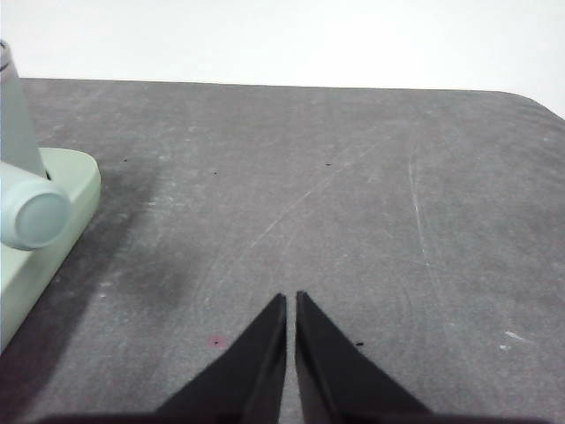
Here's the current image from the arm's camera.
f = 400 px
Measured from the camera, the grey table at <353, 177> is 42 centimetres away.
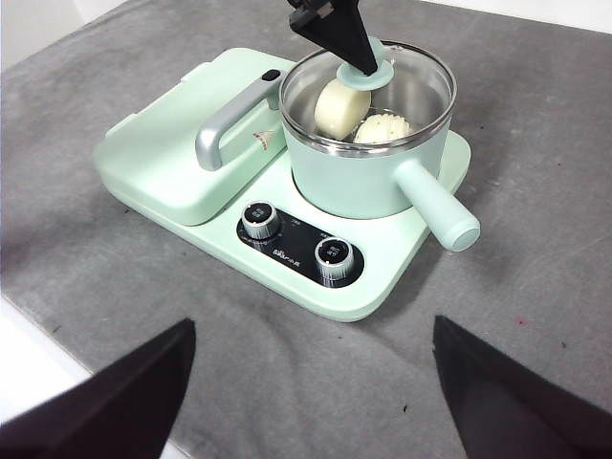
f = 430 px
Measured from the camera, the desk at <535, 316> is 39 centimetres away.
